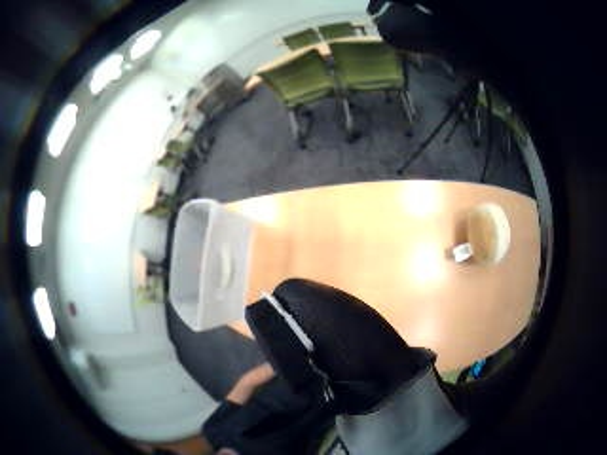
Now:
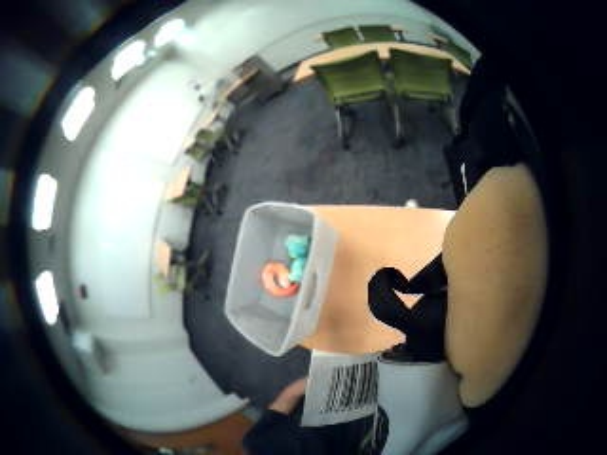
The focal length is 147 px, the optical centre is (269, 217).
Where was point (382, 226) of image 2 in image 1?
[290, 211]
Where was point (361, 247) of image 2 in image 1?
[273, 232]
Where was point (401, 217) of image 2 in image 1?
[309, 199]
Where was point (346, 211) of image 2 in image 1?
[262, 202]
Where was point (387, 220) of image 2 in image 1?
[296, 205]
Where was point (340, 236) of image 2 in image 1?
[257, 224]
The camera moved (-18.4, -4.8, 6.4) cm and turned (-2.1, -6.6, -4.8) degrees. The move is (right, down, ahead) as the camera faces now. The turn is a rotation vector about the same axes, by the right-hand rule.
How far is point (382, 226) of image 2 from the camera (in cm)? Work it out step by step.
Same point in image 1: (290, 211)
Lens distortion: too large to triangulate
Depth ~ 31.8 cm
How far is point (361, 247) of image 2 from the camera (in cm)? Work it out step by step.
Same point in image 1: (273, 232)
Lens distortion: too large to triangulate
Depth ~ 34.1 cm
